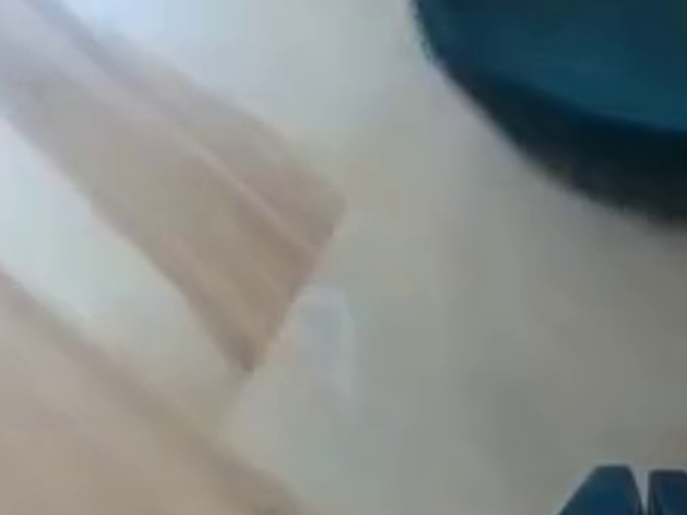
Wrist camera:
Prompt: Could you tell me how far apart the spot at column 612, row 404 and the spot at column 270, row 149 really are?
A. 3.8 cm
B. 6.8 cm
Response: B

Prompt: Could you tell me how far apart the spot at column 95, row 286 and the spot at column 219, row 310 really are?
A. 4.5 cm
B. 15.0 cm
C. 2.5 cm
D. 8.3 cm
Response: C

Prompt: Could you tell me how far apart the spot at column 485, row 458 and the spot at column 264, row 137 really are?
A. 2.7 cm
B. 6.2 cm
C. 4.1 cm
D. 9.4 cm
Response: B

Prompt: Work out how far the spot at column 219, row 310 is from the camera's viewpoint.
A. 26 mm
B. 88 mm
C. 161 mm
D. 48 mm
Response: C

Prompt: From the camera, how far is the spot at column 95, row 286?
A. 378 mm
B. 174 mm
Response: B

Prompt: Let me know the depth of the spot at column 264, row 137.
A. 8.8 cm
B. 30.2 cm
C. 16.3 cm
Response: C

